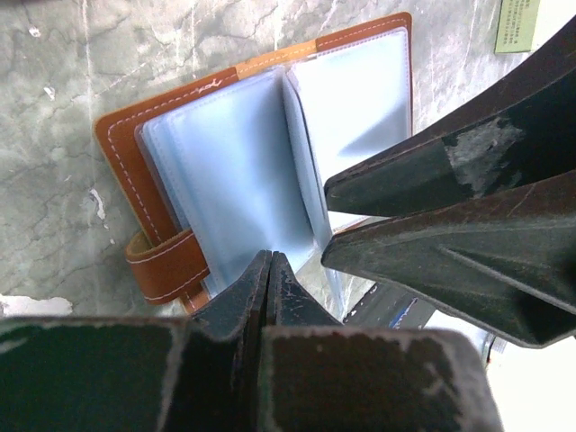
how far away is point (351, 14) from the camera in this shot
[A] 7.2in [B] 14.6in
A
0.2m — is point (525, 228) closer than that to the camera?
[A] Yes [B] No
A
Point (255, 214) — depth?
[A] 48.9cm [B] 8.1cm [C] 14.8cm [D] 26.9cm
C
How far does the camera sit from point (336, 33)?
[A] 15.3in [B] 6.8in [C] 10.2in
B
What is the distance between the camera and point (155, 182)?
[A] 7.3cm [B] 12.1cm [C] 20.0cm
B
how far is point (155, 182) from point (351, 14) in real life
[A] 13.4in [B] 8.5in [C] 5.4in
C
